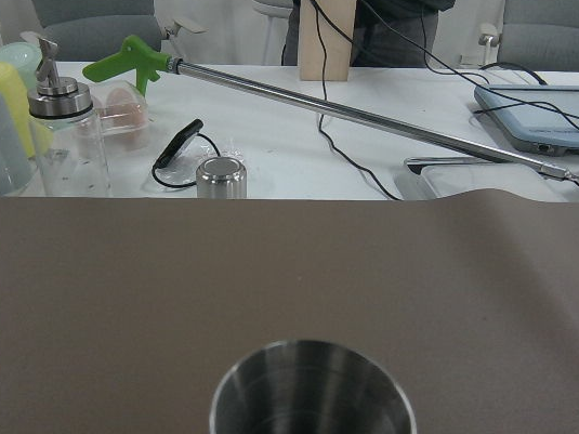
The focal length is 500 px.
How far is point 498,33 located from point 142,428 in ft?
7.398

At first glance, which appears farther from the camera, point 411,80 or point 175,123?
point 411,80

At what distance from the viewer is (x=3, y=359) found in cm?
26.8

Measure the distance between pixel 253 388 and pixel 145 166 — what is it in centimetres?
56.9

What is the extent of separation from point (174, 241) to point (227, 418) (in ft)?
0.805

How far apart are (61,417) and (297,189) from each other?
429 millimetres

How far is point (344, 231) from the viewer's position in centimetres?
38.2

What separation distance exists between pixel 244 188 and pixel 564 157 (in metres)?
0.487

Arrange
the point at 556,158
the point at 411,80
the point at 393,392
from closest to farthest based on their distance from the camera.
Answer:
the point at 393,392, the point at 556,158, the point at 411,80

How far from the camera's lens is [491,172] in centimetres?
61.1

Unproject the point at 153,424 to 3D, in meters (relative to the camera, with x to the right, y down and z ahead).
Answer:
(-0.065, 0.100, 0.241)

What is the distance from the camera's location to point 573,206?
0.426 meters

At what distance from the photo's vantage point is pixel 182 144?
0.621 m

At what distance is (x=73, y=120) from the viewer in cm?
42.2

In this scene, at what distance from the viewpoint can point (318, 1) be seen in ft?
2.934

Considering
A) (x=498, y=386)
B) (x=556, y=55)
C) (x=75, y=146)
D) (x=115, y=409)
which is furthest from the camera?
(x=556, y=55)

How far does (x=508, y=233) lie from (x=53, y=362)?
1.049 feet

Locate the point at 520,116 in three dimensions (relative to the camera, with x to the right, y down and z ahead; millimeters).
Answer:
(354, -155, 780)

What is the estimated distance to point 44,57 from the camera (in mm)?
408

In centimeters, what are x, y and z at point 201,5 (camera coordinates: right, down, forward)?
(-36.8, -88.5, 209.4)

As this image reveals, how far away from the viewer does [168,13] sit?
6.887 feet

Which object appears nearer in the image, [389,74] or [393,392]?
[393,392]

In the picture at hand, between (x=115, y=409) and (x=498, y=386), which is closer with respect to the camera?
(x=115, y=409)
